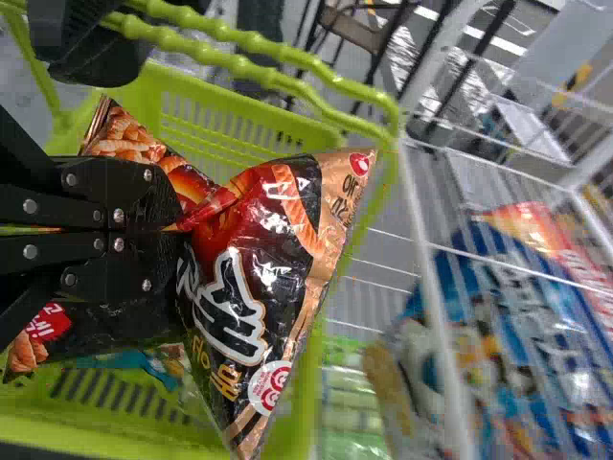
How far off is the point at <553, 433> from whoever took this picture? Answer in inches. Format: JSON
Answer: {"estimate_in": 13.0}
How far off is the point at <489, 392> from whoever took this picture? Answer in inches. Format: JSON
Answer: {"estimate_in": 14.8}
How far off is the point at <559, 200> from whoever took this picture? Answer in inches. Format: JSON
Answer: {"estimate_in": 19.3}
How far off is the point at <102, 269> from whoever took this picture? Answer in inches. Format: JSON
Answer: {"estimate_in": 4.8}
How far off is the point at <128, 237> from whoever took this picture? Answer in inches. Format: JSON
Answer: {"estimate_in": 5.3}
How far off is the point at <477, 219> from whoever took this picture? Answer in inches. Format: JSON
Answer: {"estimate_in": 17.7}
